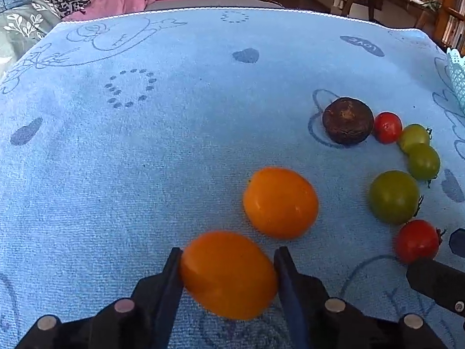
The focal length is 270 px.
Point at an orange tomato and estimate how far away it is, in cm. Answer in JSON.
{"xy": [226, 272], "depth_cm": 9.9}
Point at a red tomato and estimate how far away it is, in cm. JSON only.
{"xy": [386, 124], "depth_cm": 19.3}
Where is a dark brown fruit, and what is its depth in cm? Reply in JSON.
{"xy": [347, 118], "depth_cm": 18.8}
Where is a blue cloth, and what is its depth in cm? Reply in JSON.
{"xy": [121, 141], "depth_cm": 18.3}
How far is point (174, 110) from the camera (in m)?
0.207
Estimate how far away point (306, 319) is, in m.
0.073
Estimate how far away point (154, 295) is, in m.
0.085
